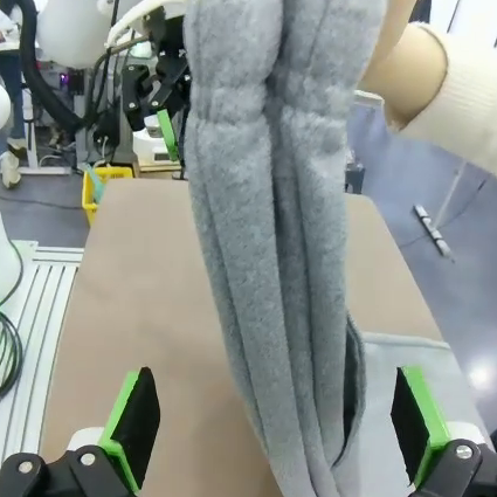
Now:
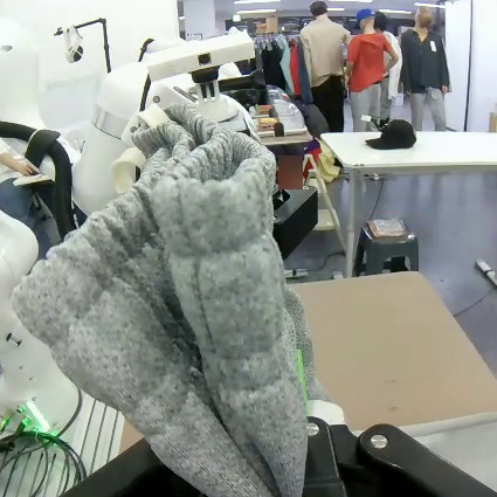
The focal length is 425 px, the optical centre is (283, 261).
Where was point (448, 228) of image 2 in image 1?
[394, 167]
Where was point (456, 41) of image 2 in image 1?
out of view
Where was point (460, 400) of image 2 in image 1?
[396, 322]
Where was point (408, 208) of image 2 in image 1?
[359, 141]
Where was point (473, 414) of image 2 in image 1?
[407, 337]
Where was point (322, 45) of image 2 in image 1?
out of view
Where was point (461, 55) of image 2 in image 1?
[446, 9]
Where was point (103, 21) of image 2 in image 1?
out of view
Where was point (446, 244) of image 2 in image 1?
[389, 182]
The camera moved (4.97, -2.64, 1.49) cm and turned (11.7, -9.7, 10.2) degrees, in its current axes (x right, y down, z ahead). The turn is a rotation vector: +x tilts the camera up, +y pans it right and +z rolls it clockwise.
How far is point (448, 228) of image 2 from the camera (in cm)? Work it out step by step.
In image 1: (394, 167)
Lens distortion: too large to triangulate
Estimated depth: about 309.5 cm
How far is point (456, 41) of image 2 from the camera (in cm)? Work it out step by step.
In image 1: out of view, so can't triangulate
Estimated depth: about 515.1 cm
